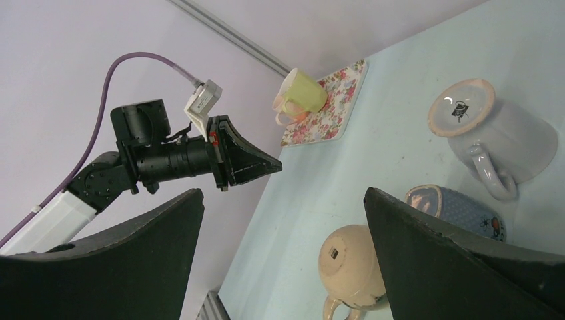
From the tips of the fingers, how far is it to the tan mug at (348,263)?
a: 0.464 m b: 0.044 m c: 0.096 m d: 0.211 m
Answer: d: 0.211 m
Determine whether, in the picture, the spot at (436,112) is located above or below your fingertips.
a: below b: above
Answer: b: above
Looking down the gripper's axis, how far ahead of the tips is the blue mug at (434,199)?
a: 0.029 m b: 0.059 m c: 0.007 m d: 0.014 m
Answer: b: 0.059 m
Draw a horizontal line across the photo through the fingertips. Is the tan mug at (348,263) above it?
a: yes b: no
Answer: b: no
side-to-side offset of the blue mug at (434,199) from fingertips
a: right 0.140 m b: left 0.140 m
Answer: a: right 0.140 m
